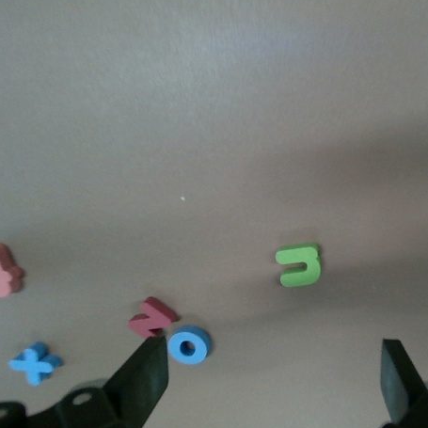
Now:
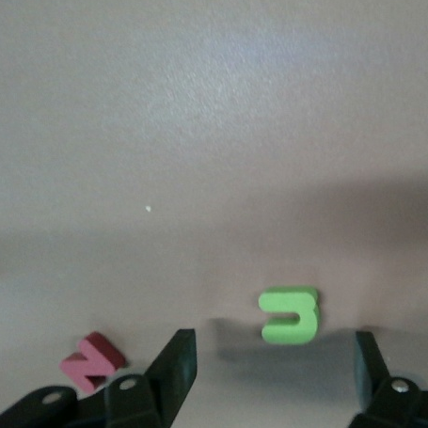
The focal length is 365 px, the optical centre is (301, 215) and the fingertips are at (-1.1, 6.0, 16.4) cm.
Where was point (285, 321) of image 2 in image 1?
[296, 270]
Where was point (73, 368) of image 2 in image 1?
[139, 325]
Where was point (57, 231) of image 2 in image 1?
[110, 223]
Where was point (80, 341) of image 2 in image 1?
[142, 304]
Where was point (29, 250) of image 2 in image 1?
[89, 241]
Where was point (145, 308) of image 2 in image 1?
[188, 273]
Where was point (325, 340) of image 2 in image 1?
[328, 280]
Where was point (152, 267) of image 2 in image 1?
[190, 242]
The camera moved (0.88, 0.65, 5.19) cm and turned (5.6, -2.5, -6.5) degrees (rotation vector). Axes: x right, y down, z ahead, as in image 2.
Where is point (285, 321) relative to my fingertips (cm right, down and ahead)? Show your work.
Match in image 1: (296, 270)
Lens distortion: small
Without the rotation = (296, 270) rotated by (-5.6, 2.5, 6.5) degrees = (304, 307)
Shift in x = 304 − 285 = 19 px
Pixels from centre = 304 − 301 = 3 px
Depth = (focal length × move right − pixels from centre × move ahead) / shift = (365 × 0.88 − 3 × 5.19) / 19 = (321.2 − 15.57) / 19 = 305.63 / 19 = 16.1 cm
Right of the camera = (x − centre x) × depth / focal length = (285 − 301) × 16.1 / 365 = -0.7 cm
Down from the camera = (y − centre y) × depth / focal length = (321 − 215) × 16.1 / 365 = 4.7 cm
Offset = (right, down, depth) − fingertips = (-0.7, 4.7, 16.1) − (-1.1, 6.0, 16.4) = (0.4, -1.3, -0.3) cm
Would the fingertips close on that exact spot? maybe
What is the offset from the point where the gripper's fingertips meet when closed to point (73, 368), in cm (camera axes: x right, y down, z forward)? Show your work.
Match in image 1: (139, 325)
Lens distortion: small
Without the rotation = (139, 325) rotated by (-5.6, 2.5, 6.5) degrees = (139, 344)
Shift in x = 139 − 73 = 66 px
Pixels from centre = 139 − 301 = -162 px
Depth = (focal length × move right − pixels from centre × move ahead) / shift = (365 × 0.88 − (-162) × 5.19) / 66 = (321.2 − (-840.78)) / 66 = 1161.98 / 66 = 17.6 cm
Right of the camera ≈ -11.1 cm
Down from the camera ≈ 7.5 cm
Offset = (right, down, depth) − fingertips = (-11.1, 7.5, 17.6) − (-1.1, 6.0, 16.4) = (-10.0, 1.5, 1.2) cm
Would the fingertips close on that exact spot? no
